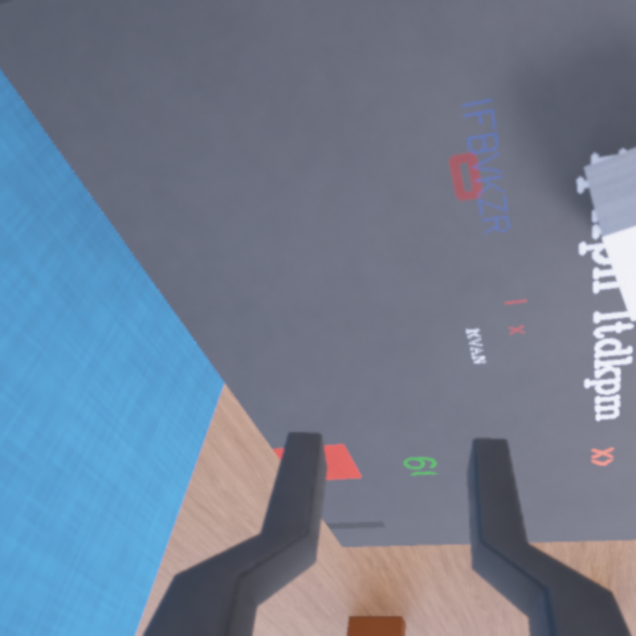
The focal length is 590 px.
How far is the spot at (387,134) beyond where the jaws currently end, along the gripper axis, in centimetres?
roughly 8.3 cm
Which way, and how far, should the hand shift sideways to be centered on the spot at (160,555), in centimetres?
left: 16.7 cm
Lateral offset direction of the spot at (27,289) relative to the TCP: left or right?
left
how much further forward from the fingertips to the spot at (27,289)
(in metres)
roughly 0.157 m
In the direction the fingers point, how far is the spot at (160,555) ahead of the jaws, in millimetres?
roughly 80 mm
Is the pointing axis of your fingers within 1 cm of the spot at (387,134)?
no
